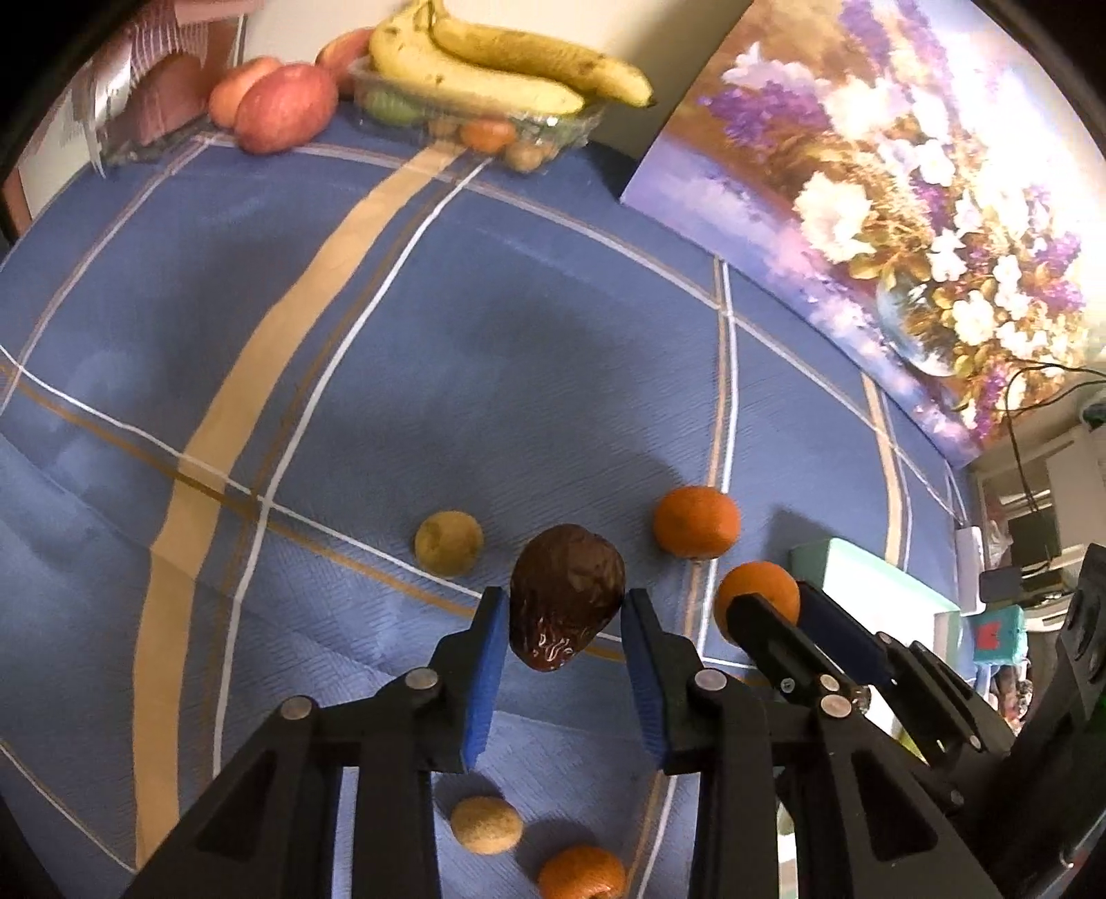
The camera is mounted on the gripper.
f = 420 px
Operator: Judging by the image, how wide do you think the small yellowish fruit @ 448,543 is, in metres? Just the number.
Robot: 0.024
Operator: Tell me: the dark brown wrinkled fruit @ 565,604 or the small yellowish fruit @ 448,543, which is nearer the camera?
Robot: dark brown wrinkled fruit
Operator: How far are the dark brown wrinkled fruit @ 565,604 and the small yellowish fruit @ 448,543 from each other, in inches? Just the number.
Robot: 2.0
